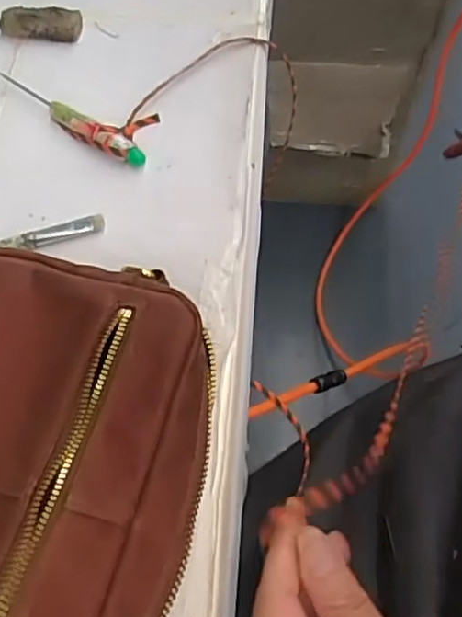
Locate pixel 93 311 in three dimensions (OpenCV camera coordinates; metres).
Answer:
(-0.057, 0.000, 0.269)

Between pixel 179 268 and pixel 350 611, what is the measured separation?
17.4 centimetres

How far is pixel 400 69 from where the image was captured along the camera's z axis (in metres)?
0.89

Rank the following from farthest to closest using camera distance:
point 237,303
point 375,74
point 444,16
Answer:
point 375,74, point 444,16, point 237,303

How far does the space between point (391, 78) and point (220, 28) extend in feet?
1.86

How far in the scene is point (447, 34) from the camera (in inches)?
33.06

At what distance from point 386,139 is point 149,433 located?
81.2 cm

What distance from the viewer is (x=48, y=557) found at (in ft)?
0.75

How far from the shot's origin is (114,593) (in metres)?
0.23

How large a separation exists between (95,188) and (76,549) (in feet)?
0.66

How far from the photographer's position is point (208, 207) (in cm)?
35.1

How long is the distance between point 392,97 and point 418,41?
95 mm

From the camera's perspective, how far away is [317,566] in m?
0.26

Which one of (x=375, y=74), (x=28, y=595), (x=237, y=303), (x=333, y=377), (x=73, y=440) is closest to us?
(x=28, y=595)

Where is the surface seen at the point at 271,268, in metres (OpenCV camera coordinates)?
(0.076, -0.077, 1.193)

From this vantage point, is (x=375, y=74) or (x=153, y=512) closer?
(x=153, y=512)

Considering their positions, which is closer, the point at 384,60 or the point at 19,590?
the point at 19,590

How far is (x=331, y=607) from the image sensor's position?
253mm

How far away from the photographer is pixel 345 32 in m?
0.83

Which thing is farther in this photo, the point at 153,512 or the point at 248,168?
the point at 248,168

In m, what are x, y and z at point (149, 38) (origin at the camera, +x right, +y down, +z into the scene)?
(-0.054, -0.179, 0.410)

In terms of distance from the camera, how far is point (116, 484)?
0.24 meters

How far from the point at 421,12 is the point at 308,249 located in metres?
0.50
